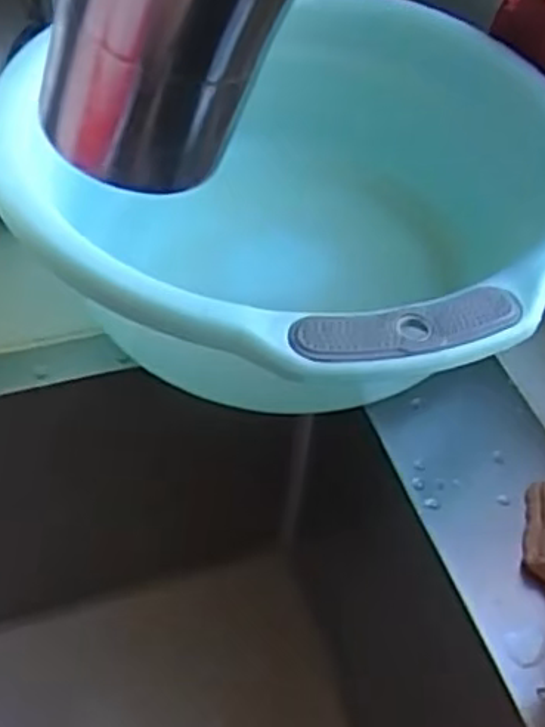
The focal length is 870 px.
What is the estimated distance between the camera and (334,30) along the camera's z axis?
0.461 metres

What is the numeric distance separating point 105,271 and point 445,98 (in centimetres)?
22.4

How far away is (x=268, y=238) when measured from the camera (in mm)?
502

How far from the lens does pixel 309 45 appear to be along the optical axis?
1.534 ft

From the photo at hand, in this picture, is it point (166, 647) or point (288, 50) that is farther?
point (166, 647)

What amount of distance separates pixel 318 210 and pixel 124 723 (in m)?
0.312

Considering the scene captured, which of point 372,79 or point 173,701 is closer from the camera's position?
point 372,79

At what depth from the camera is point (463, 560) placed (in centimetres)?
35.1

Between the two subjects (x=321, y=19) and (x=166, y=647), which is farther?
(x=166, y=647)

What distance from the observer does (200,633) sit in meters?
0.537

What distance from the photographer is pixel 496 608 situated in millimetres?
337

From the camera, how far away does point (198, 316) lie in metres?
0.294

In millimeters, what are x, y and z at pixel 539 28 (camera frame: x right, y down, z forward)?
(130, -163, 410)

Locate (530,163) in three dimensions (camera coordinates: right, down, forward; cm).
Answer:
(12.3, -9.5, 40.4)

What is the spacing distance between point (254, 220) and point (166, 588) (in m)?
0.233

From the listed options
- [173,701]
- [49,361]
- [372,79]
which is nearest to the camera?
[49,361]

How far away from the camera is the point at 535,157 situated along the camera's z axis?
1.316 feet

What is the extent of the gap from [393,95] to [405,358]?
0.218 metres

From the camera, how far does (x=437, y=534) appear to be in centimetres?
35.8

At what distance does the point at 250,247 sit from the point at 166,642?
0.242 metres

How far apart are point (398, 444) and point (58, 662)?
266 mm

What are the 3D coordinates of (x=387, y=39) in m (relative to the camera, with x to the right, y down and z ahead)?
(0.061, -0.173, 0.450)

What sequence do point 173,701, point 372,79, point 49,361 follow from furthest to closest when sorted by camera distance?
point 173,701 → point 372,79 → point 49,361
